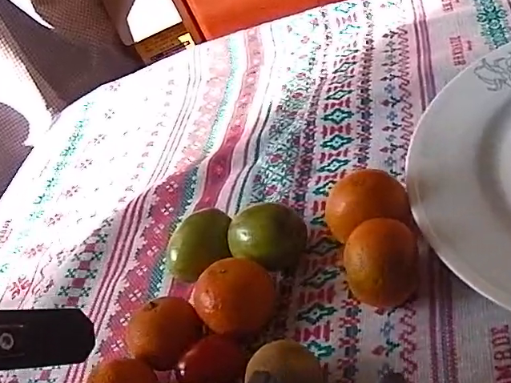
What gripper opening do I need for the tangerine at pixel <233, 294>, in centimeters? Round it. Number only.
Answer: 3
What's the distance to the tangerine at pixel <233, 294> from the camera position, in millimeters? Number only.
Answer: 222
